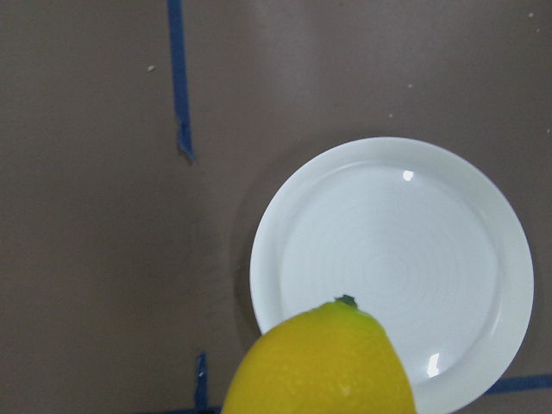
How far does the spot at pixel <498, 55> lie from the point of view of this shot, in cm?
29.8 cm.
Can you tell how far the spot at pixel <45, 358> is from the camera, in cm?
25.8 cm.
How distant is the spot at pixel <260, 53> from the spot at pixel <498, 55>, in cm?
17.7 cm.
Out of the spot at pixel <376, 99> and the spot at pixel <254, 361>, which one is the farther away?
The spot at pixel <376, 99>.
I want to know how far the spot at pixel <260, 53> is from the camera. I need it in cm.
28.6 cm.
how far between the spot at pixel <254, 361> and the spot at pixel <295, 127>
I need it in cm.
17.4 cm.
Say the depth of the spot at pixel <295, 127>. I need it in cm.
28.2 cm.
